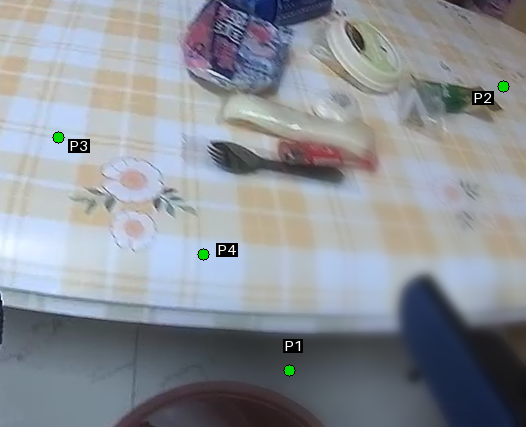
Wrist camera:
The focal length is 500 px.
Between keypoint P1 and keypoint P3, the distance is 623 millimeters.
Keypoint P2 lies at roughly 622 millimeters from the camera.
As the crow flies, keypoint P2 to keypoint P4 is 532 millimeters.
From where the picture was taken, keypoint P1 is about 813 millimeters away.
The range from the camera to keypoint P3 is 308 millimeters.
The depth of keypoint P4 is 295 millimeters.
